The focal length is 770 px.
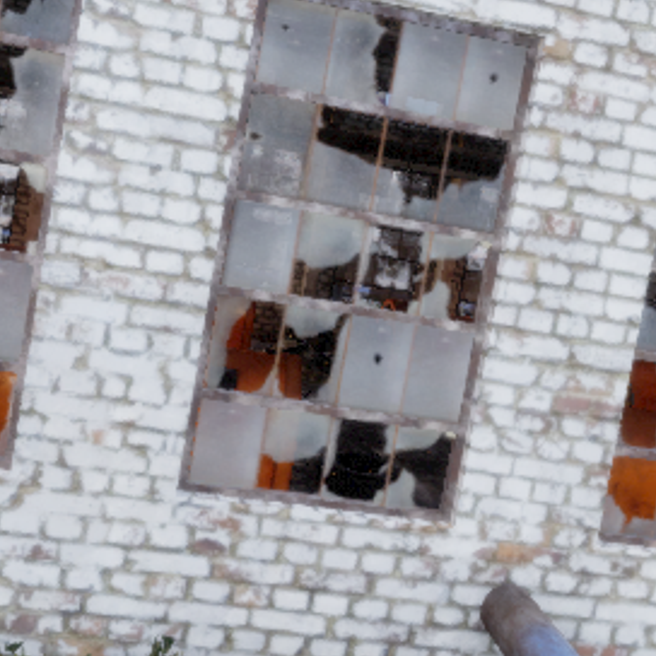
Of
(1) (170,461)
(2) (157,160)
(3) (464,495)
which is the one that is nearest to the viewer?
(2) (157,160)

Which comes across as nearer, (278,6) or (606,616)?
(278,6)

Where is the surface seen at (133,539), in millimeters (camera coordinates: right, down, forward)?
(-1938, 2054, 7799)

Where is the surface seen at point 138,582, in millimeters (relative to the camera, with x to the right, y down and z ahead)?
(-1901, 2495, 7880)

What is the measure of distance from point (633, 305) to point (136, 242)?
203 inches

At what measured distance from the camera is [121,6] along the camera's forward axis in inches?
273

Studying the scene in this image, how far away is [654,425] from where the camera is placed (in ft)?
40.5

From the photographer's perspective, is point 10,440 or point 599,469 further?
point 599,469

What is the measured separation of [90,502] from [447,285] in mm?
19790

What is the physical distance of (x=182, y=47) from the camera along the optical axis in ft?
23.2

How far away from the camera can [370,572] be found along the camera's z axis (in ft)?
27.1

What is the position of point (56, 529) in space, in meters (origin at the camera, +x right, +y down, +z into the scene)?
(-2.67, 1.93, 7.66)

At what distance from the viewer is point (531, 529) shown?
847cm

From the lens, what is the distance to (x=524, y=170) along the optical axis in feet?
25.6

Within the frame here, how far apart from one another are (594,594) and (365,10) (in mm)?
6613

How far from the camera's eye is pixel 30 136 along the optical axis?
23941mm

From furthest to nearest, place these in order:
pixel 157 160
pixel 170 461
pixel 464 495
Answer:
pixel 464 495
pixel 170 461
pixel 157 160

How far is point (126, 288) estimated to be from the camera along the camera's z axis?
7377 millimetres

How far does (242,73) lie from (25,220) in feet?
63.6

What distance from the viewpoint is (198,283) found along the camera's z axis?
748 cm

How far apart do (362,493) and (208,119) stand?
709 centimetres

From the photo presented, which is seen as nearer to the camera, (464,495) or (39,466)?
(39,466)

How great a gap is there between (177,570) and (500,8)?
6.48 metres
